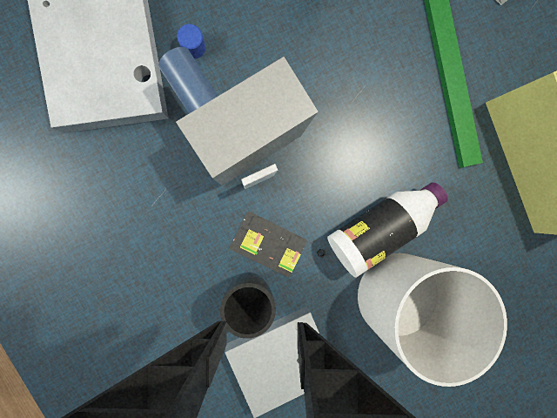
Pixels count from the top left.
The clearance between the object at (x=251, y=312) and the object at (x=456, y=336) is 11 centimeters.
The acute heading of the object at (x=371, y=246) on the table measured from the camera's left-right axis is 32 deg.
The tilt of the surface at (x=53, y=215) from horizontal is 0 deg.
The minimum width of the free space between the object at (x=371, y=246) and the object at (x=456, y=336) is 1 centimeter.
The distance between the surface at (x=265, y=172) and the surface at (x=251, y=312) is 17 centimeters.
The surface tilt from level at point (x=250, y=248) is 0 deg.
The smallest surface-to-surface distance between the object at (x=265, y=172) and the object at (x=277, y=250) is 3 centimeters.
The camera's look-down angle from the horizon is 85 deg.
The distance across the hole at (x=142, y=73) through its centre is 2 centimeters.
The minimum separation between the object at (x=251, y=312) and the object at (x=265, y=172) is 10 centimeters.
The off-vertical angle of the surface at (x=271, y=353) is 90 deg.
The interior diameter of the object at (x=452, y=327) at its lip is 11 centimeters.
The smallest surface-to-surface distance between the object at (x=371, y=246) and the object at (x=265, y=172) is 10 centimeters.
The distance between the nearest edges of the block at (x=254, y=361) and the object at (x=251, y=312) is 3 centimeters.
